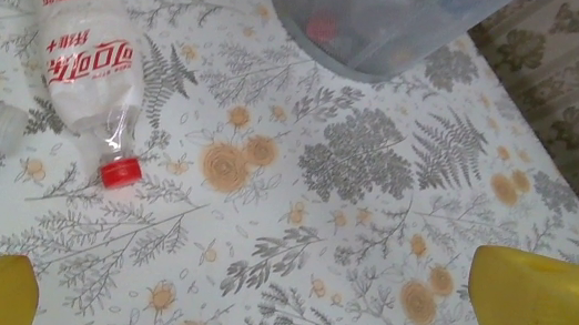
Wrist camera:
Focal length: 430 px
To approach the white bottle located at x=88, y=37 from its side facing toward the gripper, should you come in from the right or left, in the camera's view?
right
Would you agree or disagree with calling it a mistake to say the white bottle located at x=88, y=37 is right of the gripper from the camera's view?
agree
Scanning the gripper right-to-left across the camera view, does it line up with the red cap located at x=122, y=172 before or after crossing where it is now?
after
